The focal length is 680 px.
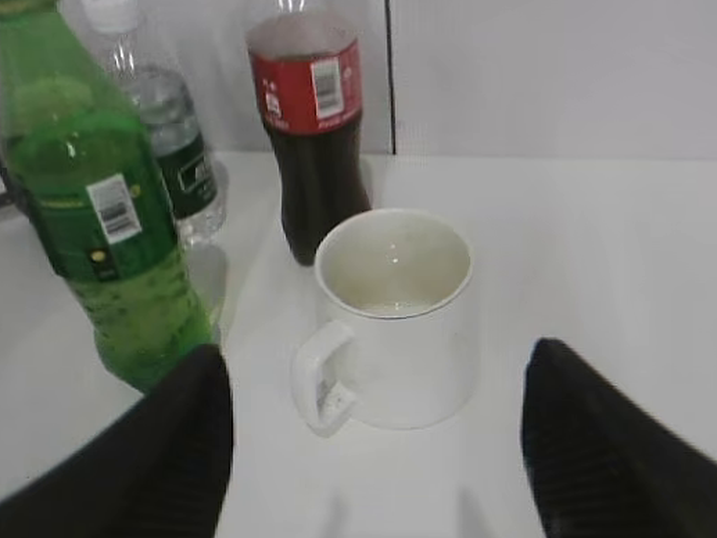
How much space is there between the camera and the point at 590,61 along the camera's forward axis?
47.0cm

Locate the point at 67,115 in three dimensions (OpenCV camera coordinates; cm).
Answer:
(-11.8, -6.2, 28.3)

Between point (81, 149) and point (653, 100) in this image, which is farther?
point (653, 100)

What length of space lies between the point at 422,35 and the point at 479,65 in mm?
47

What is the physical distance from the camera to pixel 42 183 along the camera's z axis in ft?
0.957

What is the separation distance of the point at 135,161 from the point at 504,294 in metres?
0.219

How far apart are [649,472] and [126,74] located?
1.321 feet

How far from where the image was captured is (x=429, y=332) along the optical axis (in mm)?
306

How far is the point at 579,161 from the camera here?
19.84 inches

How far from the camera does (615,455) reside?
8.2cm

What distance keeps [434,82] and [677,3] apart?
0.553 ft

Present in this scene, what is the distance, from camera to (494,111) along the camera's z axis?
510 millimetres

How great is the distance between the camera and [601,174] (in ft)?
1.598

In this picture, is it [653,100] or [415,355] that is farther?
[653,100]

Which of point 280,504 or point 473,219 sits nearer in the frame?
point 280,504

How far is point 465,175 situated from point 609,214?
113 mm

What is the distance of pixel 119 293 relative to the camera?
335mm

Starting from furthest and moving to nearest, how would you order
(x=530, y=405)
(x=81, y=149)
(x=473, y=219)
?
(x=473, y=219), (x=81, y=149), (x=530, y=405)

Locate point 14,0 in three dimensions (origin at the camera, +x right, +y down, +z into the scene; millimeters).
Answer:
(-126, -99, 255)

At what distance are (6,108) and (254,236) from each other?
213 millimetres

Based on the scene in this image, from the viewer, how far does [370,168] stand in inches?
20.98

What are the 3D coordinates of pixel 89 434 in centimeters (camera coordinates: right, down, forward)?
(-13.8, 8.5, 36.1)

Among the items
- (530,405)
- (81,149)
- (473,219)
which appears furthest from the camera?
(473,219)
